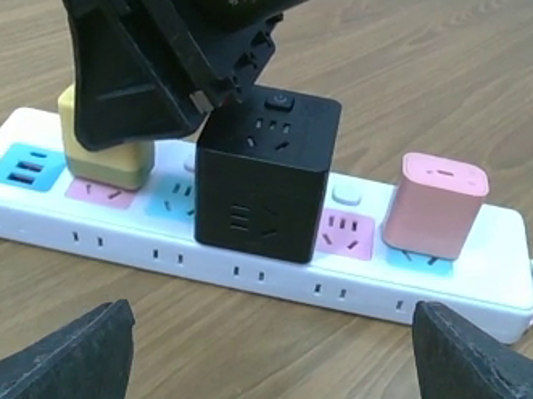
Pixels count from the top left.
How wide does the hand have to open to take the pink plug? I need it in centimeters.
4.0
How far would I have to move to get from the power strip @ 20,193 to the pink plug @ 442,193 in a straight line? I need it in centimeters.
20.9
